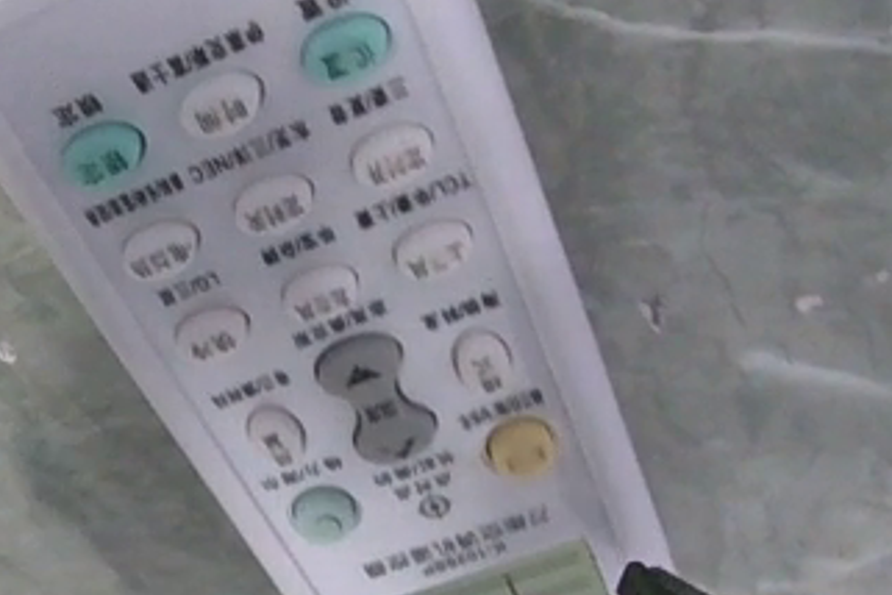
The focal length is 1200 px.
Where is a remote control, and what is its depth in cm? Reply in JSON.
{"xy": [218, 68], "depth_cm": 10.9}
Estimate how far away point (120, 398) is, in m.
0.162
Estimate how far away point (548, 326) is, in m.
0.130
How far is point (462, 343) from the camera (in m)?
0.130
